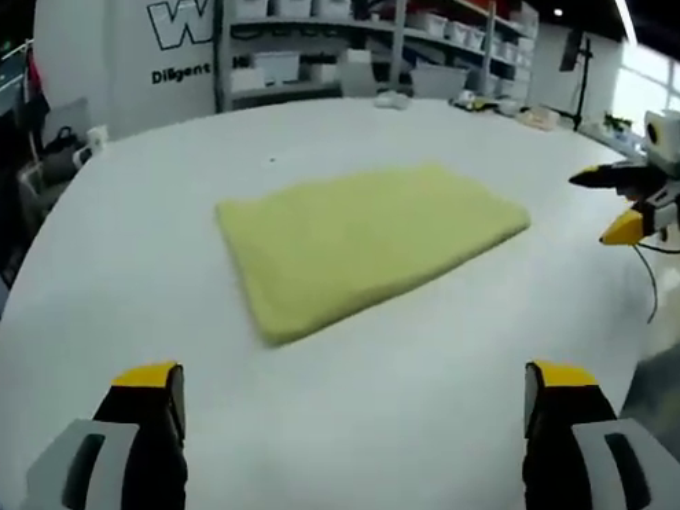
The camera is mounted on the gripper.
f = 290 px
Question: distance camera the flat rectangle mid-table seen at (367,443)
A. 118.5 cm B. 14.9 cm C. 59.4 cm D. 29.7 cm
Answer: B. 14.9 cm

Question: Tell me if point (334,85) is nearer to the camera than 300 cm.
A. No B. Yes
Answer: B. Yes

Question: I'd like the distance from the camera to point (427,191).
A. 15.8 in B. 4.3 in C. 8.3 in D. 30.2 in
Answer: A. 15.8 in

